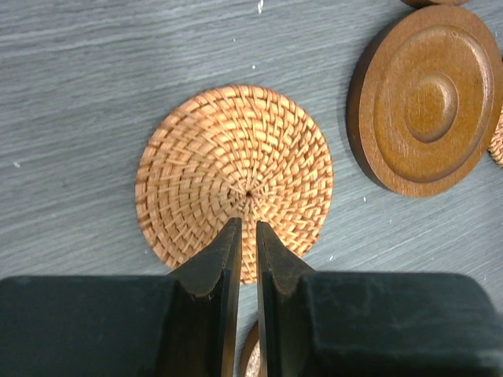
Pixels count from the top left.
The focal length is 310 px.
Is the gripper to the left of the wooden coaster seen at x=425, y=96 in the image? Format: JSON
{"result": true}
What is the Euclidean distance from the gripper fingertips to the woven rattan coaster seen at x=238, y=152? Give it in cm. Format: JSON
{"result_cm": 3.6}
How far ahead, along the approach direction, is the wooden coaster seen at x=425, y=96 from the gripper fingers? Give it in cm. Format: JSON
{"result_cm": 7.6}
